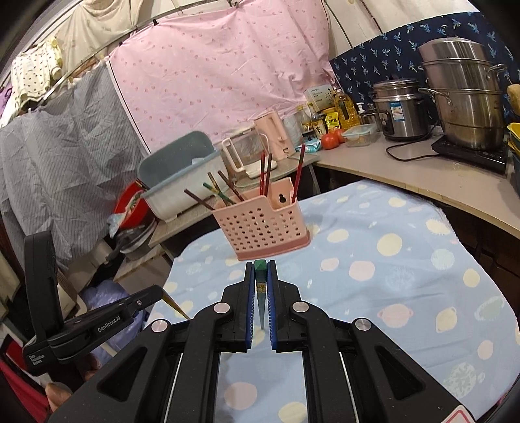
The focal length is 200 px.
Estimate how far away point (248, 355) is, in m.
0.259
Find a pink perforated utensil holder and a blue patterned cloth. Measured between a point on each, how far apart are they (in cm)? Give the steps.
Pink perforated utensil holder: pixel (259, 226), depth ≈ 43.5 cm
Blue patterned cloth: pixel (385, 257), depth ≈ 30.5 cm
Gap across the image ≈ 23.2 cm
Depth gap = 43.5 − 30.5 = 13.0 cm
Total distance = √(gap across the image² + depth gap²) = √(23.2² + 13.0²) = 26.6 cm
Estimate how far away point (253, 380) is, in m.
0.216
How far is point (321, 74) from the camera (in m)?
1.053
